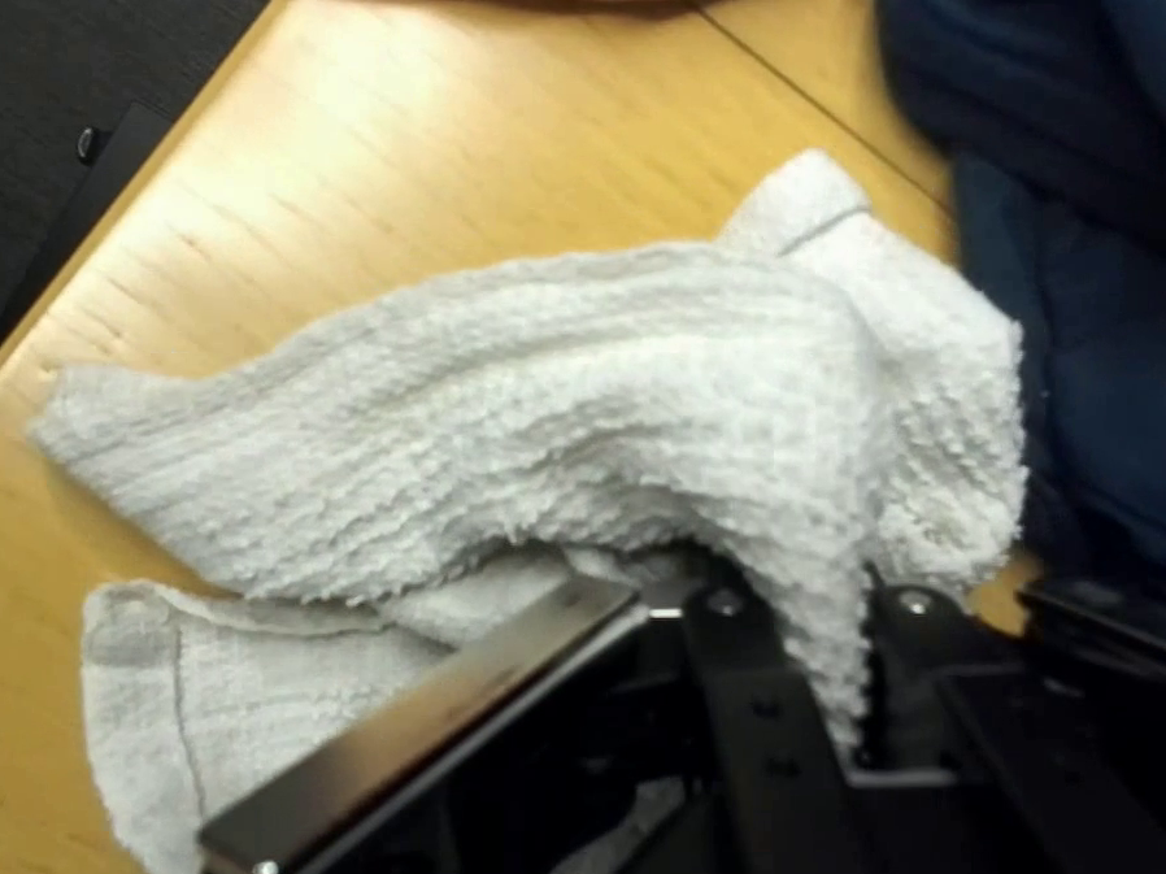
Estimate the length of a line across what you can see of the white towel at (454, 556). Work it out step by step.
Actual size ≈ 15.7 cm
Endpoints: (84, 664), (1017, 393)
Size in pixels = √((1017 − 84)² + (664 − 393)²) = 972 px
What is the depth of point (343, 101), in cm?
17.6
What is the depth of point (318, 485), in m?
0.148
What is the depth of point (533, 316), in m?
0.141
